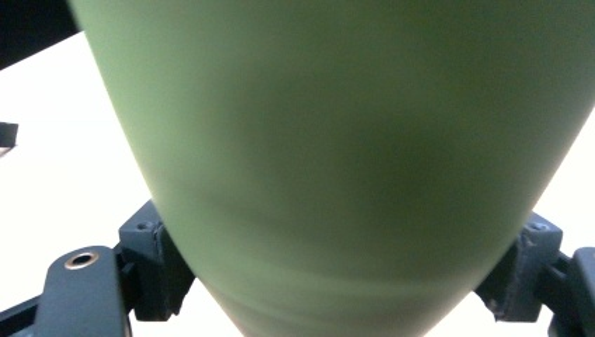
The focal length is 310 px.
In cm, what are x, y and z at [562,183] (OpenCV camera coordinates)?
(19.0, 1.1, 21.7)

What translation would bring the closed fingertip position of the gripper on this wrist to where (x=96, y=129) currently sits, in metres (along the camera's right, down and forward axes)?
(-0.217, -0.046, 0.202)

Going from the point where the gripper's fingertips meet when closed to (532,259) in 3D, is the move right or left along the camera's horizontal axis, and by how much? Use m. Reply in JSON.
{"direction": "right", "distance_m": 0.043}

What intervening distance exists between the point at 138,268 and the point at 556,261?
9.5cm

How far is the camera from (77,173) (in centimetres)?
27.0

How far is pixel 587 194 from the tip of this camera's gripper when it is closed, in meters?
0.21

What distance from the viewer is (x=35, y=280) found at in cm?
20.1

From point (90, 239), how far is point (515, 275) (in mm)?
251

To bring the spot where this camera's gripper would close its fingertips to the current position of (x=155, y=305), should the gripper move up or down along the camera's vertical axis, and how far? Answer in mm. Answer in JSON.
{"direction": "down", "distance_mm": 27}

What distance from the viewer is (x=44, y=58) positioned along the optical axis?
43.9 cm

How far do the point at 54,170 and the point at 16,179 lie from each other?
0.105 feet

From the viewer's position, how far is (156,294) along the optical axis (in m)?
0.07

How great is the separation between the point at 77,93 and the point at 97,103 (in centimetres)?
4.3

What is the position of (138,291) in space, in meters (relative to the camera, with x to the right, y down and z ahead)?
(-0.037, 0.029, 0.071)

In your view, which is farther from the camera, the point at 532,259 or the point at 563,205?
the point at 563,205

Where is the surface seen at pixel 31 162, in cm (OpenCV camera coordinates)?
(-25.0, -0.6, 28.6)

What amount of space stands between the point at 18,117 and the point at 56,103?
0.128ft

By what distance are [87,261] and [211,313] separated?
132mm

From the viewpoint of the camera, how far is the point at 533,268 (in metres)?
0.07

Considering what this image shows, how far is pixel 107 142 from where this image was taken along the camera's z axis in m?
0.30

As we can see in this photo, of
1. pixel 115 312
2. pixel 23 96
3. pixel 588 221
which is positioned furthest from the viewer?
pixel 23 96

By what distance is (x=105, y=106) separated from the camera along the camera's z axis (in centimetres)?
34.3

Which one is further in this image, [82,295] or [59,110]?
[59,110]

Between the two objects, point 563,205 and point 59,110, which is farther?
point 59,110

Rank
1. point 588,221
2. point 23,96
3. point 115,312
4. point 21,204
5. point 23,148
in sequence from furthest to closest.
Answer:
point 23,96
point 23,148
point 21,204
point 588,221
point 115,312

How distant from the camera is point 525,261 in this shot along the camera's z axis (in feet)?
0.22

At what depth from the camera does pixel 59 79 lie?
1.291 feet
